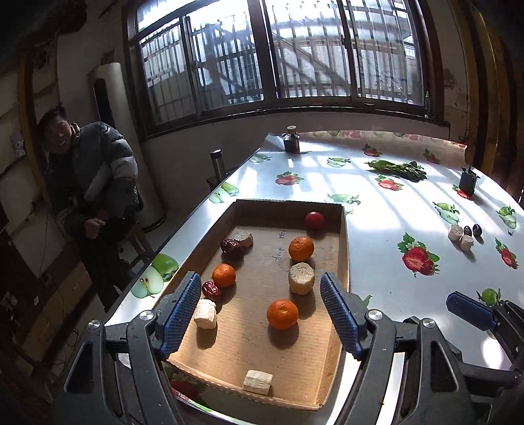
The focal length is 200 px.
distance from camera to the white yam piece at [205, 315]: 19.9 cm
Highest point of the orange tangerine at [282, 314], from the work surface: 3.2 cm
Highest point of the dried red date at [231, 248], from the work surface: 2.7 cm
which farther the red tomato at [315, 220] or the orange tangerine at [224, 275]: the red tomato
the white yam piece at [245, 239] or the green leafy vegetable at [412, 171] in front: the white yam piece
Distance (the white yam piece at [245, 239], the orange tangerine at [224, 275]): 8.0 cm
